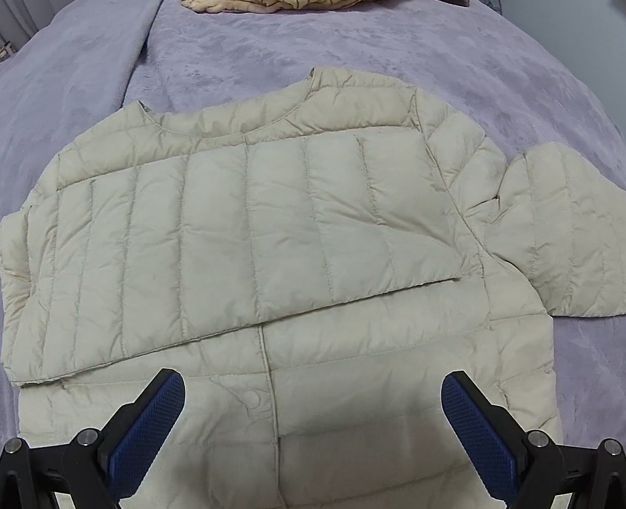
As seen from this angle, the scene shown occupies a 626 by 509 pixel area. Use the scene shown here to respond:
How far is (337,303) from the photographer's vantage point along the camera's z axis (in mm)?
178

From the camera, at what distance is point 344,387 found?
6.14 inches

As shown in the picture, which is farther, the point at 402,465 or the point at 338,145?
the point at 338,145

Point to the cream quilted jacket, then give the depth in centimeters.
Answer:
(258, 241), 18.5 centimeters

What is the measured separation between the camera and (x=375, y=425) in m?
0.14

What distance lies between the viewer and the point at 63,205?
188mm

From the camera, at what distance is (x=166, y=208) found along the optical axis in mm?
188

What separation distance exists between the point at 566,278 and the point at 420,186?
0.14m

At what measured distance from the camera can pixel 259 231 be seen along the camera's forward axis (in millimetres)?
188

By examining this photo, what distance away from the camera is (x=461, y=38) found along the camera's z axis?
1.098ft

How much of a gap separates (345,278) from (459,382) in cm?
10.2

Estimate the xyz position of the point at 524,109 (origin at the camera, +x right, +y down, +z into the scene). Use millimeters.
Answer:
(250, -180, 272)

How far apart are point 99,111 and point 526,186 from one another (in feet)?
1.46

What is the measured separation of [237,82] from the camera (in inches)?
11.04

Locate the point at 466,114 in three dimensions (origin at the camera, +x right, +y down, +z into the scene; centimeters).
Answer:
(16.0, -15.1, 26.9)

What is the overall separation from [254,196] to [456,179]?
0.16m

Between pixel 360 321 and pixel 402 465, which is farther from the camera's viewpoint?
pixel 360 321

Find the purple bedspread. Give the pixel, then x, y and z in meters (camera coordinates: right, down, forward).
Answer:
(358, 46), at (0.055, -0.256, 0.310)

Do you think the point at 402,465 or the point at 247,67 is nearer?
the point at 402,465
